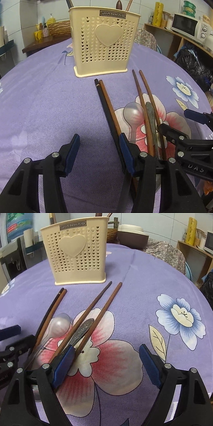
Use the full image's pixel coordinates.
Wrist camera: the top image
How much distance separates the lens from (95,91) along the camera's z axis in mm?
189

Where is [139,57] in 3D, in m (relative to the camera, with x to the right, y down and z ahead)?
(0.127, -0.187, 0.338)

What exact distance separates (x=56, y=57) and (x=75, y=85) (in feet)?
0.623

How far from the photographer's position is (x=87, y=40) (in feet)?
0.512

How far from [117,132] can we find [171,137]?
0.076 meters

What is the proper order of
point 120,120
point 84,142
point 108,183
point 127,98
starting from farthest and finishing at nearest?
point 127,98
point 120,120
point 84,142
point 108,183

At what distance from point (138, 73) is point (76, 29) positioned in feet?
0.620

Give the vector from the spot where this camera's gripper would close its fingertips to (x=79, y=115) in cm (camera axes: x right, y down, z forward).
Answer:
(-3.2, -2.6, 2.0)

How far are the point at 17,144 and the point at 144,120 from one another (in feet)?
0.676

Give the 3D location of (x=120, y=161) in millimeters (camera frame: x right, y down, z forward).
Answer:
(18, 67, 111)

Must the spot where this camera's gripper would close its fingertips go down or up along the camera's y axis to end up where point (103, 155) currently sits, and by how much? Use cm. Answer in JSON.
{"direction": "down", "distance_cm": 2.2}

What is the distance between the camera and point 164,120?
162mm

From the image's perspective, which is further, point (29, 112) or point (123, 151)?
point (29, 112)

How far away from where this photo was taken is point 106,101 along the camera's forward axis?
6.67 inches

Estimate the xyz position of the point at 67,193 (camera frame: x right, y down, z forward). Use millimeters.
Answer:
(-43, 99, 76)

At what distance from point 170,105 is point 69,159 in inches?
8.46

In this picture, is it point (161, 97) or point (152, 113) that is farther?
point (161, 97)

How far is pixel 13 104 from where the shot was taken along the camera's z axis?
0.474 feet

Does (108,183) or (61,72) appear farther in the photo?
(61,72)

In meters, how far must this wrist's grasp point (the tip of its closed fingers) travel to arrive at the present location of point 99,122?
0.024

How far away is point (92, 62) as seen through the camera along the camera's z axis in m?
0.199

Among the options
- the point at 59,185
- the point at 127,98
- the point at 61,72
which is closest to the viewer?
the point at 59,185

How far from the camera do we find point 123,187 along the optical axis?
8.8cm

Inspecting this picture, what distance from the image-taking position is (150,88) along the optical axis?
0.217 m

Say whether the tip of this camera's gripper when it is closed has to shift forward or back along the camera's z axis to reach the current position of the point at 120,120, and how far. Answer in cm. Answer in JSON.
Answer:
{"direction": "forward", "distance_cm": 2.3}

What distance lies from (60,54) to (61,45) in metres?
0.141

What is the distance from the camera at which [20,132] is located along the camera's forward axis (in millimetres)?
113
